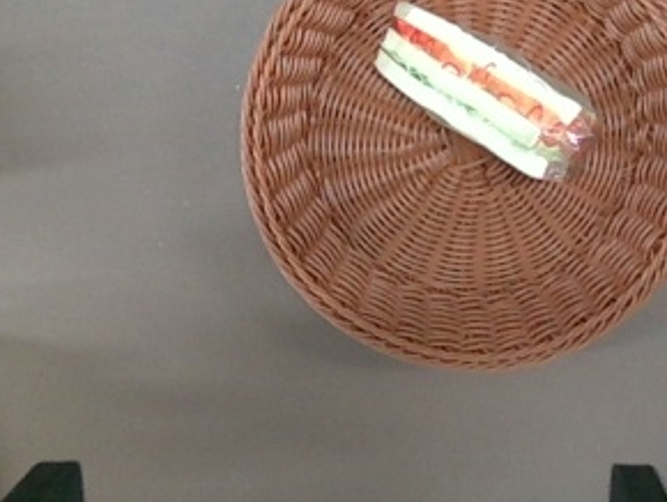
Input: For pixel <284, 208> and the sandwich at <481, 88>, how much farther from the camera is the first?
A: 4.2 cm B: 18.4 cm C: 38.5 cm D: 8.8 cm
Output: D
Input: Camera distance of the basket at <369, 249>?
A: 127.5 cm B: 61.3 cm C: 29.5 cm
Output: B
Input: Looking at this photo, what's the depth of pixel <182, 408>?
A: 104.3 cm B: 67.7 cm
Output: B
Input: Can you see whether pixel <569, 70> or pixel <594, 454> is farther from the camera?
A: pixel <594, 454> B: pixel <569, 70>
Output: A
